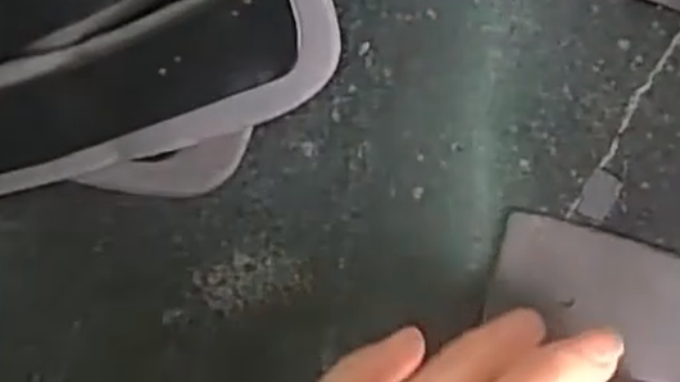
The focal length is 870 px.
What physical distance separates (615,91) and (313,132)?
3.48 inches

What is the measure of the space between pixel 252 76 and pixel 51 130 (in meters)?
0.060

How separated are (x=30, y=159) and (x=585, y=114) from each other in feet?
0.517

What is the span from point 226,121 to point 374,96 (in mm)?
42

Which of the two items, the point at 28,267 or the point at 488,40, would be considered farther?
the point at 28,267

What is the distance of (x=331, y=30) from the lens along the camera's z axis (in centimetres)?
24.4

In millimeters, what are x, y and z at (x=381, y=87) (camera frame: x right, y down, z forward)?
(12, -30, 256)

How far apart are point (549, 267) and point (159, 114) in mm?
117

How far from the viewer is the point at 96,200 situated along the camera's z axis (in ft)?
0.895

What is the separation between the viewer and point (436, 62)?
25.2 cm

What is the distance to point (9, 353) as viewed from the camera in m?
0.283

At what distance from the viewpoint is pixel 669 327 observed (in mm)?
234

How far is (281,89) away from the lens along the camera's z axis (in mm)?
250

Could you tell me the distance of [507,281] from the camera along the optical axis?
0.246 metres

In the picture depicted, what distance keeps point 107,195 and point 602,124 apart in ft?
0.474

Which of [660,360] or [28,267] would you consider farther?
[28,267]

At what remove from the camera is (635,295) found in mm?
236

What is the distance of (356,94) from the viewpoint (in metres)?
0.258

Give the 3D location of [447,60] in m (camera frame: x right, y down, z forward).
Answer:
(0.031, -0.038, 0.251)

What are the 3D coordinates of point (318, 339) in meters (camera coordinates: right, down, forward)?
(-0.005, 0.042, 0.262)
